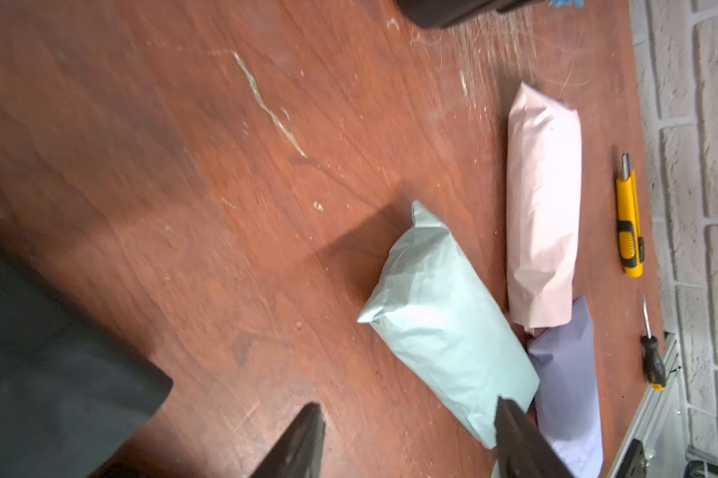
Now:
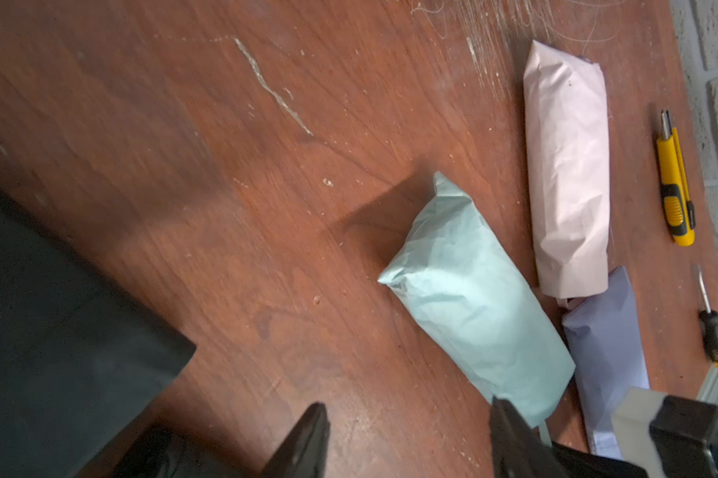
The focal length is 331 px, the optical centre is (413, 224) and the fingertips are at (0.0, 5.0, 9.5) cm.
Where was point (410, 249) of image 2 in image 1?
[390, 285]
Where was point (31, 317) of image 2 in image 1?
out of view
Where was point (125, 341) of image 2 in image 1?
[98, 380]
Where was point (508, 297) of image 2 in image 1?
[482, 326]
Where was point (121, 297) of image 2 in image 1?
[94, 329]
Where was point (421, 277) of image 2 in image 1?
[401, 314]
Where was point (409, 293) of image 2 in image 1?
[387, 329]
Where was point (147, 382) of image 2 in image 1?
[120, 424]
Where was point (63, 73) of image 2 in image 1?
[39, 74]
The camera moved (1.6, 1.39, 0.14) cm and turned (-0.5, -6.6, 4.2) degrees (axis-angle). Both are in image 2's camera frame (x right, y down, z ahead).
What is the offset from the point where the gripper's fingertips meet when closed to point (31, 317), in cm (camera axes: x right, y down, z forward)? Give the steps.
Match in image 1: out of view, so can't triangulate
Estimated depth ≈ 10.3 cm
Right of the camera ≈ -11.9 cm
Down from the camera ≈ 2.7 cm
From the fingertips = (right, down, depth) − fingertips = (-11.9, 2.7, 10.3) − (0.0, 5.0, 9.5) = (-11.9, -2.3, 0.8) cm
Between the fingers? no
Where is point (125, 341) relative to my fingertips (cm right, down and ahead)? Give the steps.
Match in image 1: (98, 380)
Lens distortion: small
Without the rotation = (98, 380) rotated by (0.5, 6.6, -4.2) degrees = (175, 382)
Shift in x = 175 − 125 = 50 px
Pixels from centre = 175 − 413 = -238 px
Depth = (focal length × move right − pixels from centre × move ahead) / shift = (331 × 1.6 − (-238) × 0.14) / 50 = (529.6 − (-33.32)) / 50 = 562.92 / 50 = 11.3 cm
Right of the camera ≈ -9.8 cm
Down from the camera ≈ 3.7 cm
From the fingertips = (right, down, depth) − fingertips = (-9.8, 3.7, 11.3) − (0.0, 5.0, 9.5) = (-9.8, -1.3, 1.8) cm
Between the fingers? no
